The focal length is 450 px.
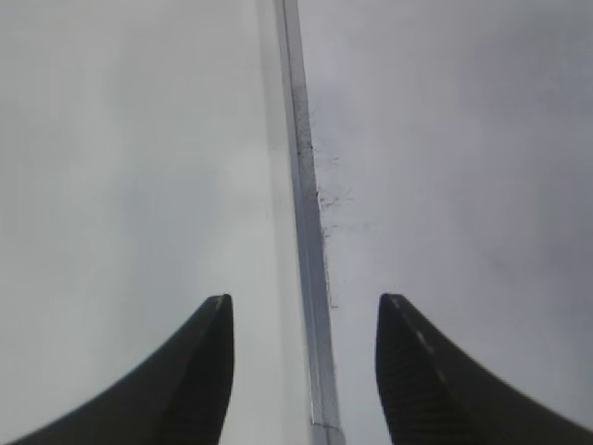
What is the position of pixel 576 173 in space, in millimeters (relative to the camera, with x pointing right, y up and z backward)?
(188, 22, -309)

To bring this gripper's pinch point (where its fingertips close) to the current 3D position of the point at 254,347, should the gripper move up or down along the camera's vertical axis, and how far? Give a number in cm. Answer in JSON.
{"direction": "down", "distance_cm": 5.5}

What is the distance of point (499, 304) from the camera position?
0.292m

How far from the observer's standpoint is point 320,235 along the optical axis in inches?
12.10

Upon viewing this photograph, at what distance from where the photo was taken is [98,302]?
11.99 inches

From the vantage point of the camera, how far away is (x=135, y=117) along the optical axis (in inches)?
13.20

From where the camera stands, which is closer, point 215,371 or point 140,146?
point 215,371

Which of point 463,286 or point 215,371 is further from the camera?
point 463,286

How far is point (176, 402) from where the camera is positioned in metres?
0.072

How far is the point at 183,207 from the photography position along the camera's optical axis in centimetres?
31.8

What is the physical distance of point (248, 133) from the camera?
32.8cm

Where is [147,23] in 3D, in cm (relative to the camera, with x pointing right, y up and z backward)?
(-11.5, 14.1, -35.3)

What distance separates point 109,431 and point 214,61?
31.5 cm

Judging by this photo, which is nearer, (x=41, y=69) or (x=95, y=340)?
(x=95, y=340)

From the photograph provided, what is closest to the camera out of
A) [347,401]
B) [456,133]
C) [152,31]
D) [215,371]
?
[215,371]

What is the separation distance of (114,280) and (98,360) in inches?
2.01

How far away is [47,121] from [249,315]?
206 millimetres

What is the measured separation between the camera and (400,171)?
12.40 inches

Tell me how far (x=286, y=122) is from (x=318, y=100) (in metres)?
0.028

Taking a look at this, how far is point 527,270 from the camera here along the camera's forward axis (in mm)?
296

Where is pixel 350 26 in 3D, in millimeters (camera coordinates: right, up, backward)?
(40, 135, -343)

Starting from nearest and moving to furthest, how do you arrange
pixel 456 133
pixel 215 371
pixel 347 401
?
pixel 215 371
pixel 347 401
pixel 456 133

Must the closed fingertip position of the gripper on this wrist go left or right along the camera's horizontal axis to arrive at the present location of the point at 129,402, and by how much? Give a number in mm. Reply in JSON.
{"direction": "left", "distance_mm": 29}

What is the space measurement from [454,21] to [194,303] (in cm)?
27.5

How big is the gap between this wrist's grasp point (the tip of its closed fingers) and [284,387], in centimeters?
18.5

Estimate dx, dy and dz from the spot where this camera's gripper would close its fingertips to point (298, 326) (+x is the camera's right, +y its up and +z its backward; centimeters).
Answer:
(-0.1, -4.2, -17.5)

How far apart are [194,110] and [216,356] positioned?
0.263 metres
